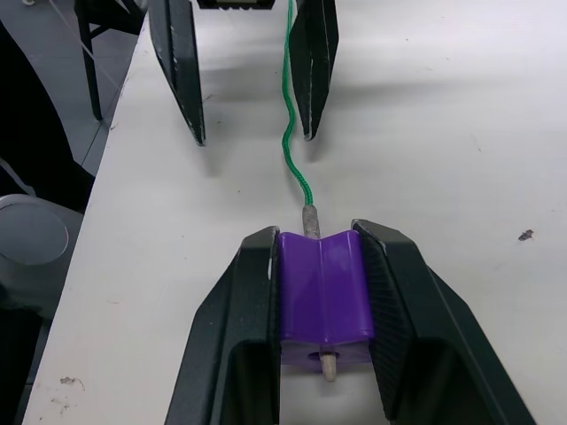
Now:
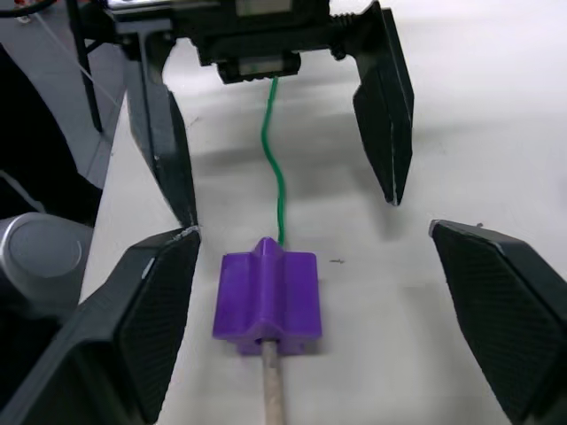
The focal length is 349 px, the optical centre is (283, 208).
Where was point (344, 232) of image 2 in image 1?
hidden
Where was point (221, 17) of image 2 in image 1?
out of view
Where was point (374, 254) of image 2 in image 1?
hidden
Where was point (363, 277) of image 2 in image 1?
hidden
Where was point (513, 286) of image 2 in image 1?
on the gripper
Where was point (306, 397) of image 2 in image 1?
out of view
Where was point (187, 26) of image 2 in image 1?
out of view
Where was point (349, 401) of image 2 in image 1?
out of view
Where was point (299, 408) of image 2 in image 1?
out of view
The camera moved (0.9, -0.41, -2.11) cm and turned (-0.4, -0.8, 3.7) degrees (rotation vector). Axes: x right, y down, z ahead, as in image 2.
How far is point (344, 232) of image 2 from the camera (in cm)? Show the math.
Match in image 1: hidden, so can't triangulate
Estimated depth ≈ 14.9 cm
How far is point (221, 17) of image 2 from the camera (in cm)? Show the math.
Match in image 1: out of view, so can't triangulate
Estimated depth ≈ 11.9 cm
